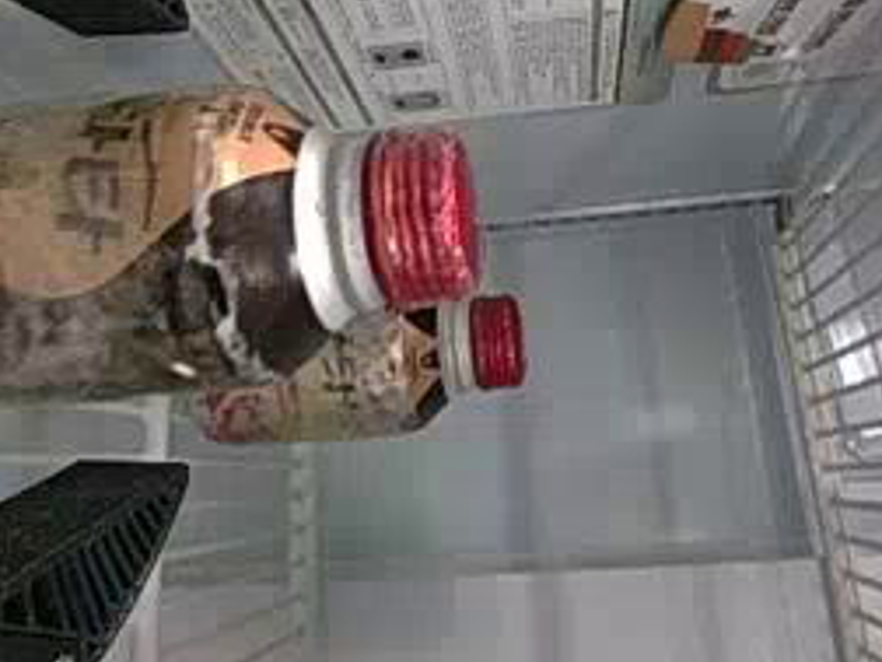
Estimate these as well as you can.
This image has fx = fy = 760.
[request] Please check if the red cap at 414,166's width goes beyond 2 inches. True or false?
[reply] false
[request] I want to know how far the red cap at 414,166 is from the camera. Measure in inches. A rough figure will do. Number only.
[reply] 6
